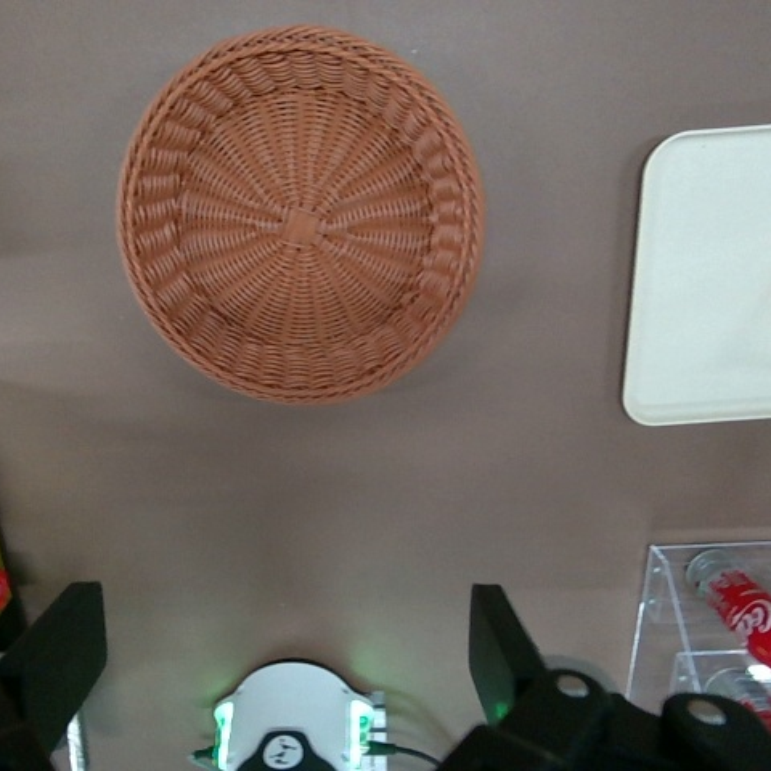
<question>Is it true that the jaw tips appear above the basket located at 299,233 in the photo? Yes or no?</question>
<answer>no</answer>
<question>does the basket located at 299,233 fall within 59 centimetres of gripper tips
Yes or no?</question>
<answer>yes</answer>
